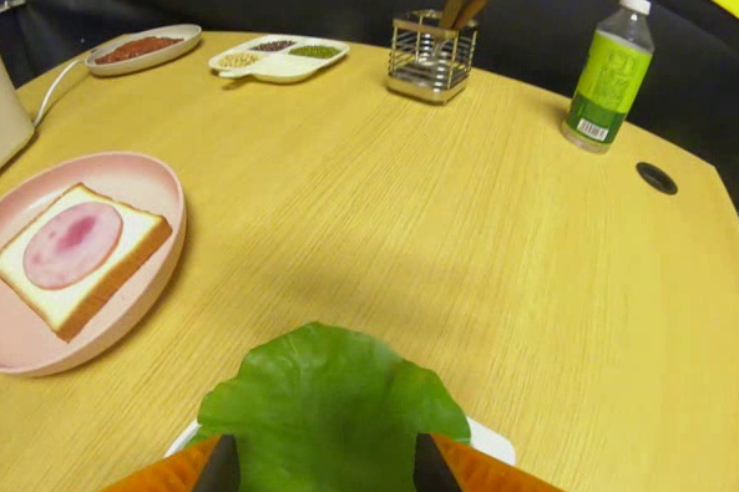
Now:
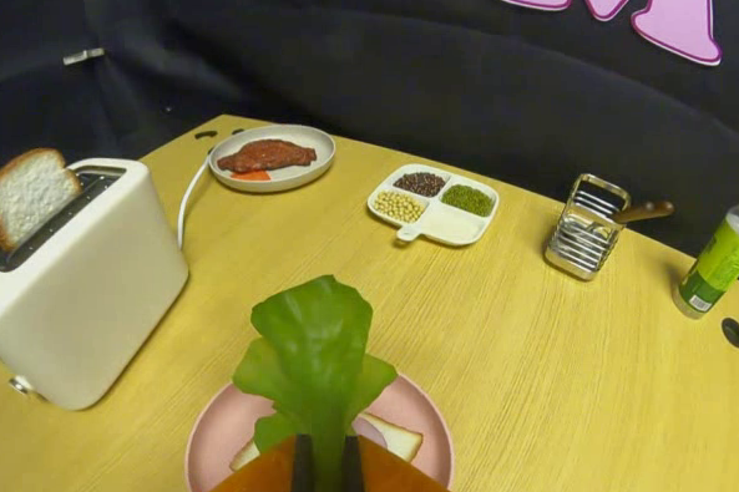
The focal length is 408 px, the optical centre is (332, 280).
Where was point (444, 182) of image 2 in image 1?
[294, 43]
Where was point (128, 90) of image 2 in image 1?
[46, 28]
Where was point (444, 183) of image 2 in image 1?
[294, 44]
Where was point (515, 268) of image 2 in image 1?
[352, 97]
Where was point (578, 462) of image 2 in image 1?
[397, 266]
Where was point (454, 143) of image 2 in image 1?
[322, 23]
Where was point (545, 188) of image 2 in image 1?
hidden
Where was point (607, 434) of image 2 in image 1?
[445, 238]
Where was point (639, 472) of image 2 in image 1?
[505, 292]
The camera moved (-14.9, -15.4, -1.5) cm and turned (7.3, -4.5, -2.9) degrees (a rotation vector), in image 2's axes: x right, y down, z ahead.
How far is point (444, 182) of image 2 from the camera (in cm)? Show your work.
In image 1: (294, 43)
Lens distortion: too large to triangulate
Estimated depth ≈ 53.3 cm
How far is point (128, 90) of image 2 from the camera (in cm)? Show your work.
In image 1: (46, 28)
Lens distortion: too large to triangulate
Estimated depth ≈ 79.3 cm
